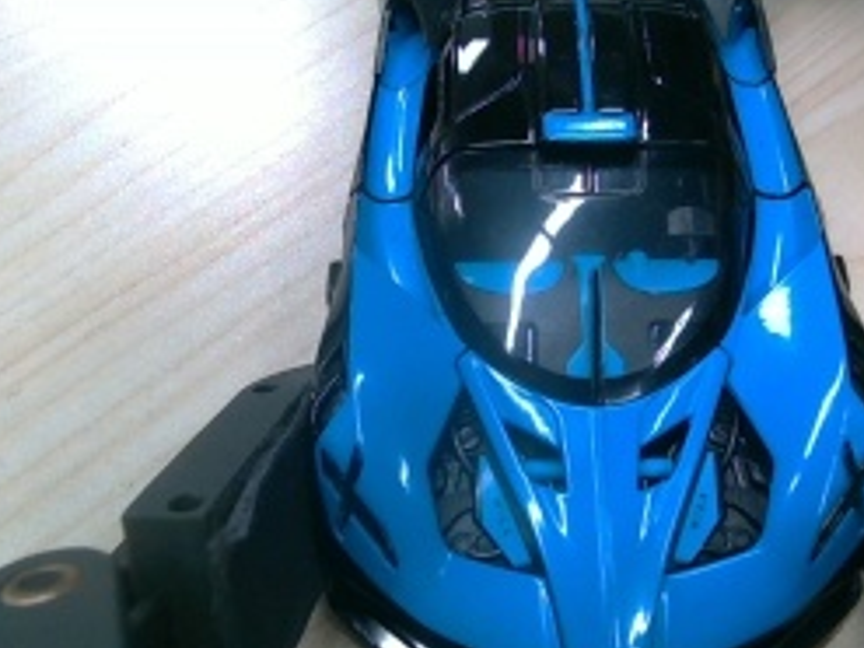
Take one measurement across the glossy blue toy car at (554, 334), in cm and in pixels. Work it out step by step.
Real span ≈ 5.9 cm
Opposite edges: (327, 334), (862, 334)
Apparent span = 862 - 327 = 535 px
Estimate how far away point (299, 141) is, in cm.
14.2
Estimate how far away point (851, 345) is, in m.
0.082
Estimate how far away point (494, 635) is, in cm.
7.3
